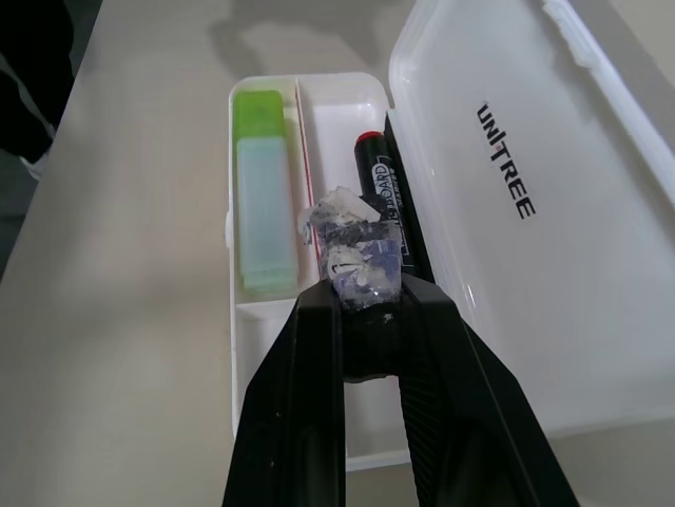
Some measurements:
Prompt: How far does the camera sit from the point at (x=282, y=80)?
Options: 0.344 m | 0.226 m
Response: 0.226 m

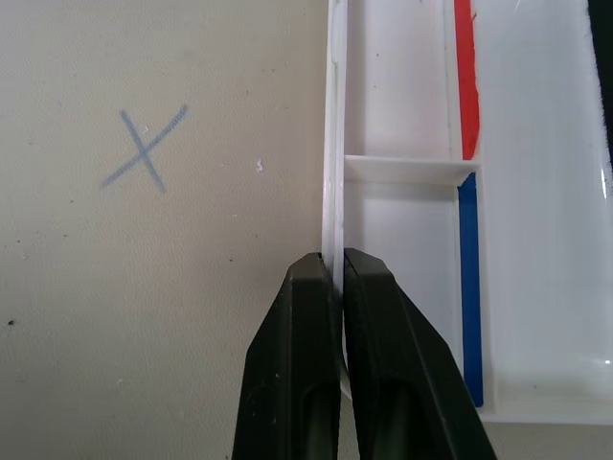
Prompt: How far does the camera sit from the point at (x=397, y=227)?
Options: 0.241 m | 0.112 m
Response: 0.112 m

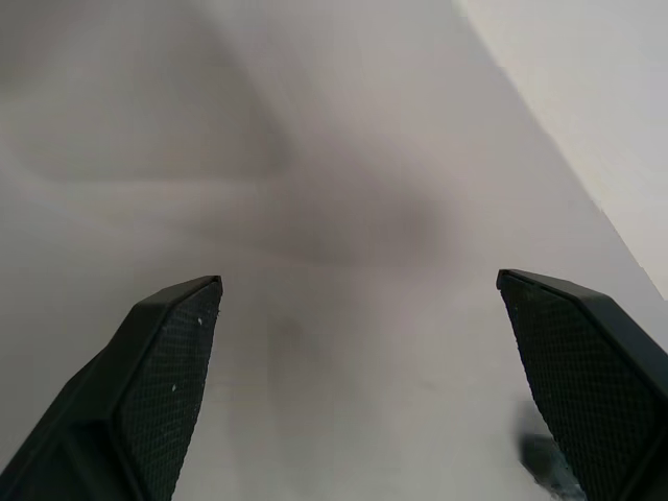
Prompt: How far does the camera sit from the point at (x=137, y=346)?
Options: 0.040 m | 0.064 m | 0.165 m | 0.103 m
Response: 0.064 m

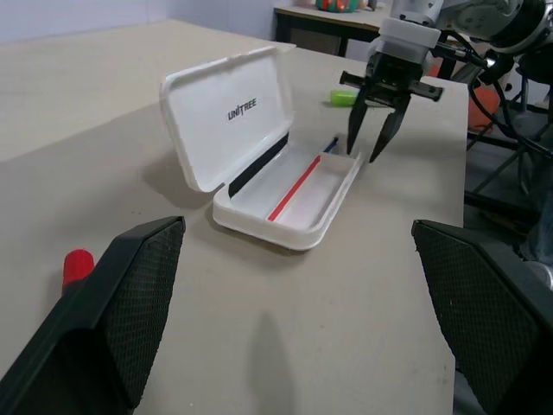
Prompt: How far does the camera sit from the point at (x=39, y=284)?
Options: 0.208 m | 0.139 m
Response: 0.208 m

